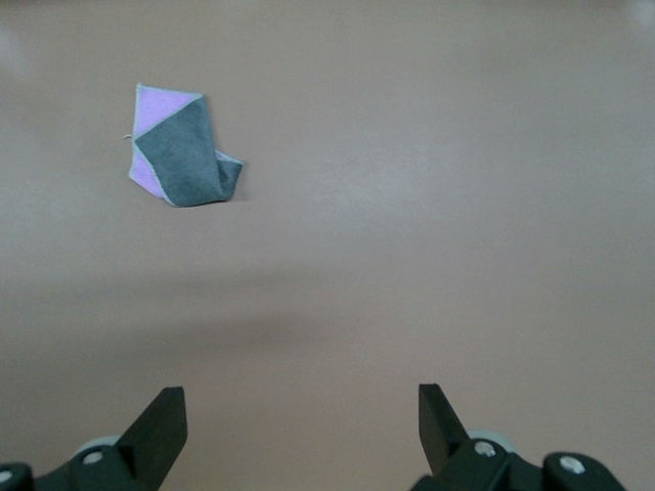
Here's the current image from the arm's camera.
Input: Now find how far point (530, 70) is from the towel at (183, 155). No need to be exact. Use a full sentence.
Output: The real-world distance between the towel at (183, 155) and point (530, 70) is approximately 56 centimetres.
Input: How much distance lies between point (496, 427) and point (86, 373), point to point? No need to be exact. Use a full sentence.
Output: The estimated distance from point (86, 373) to point (496, 427) is 67 centimetres.
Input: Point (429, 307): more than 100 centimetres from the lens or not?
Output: No.
